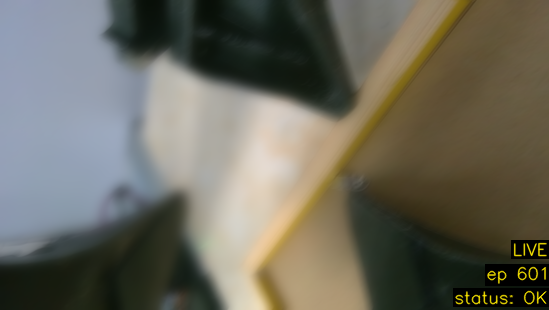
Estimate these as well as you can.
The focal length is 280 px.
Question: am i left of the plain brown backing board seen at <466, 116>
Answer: yes

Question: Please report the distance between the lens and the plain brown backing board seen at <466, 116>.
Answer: 0.108 m

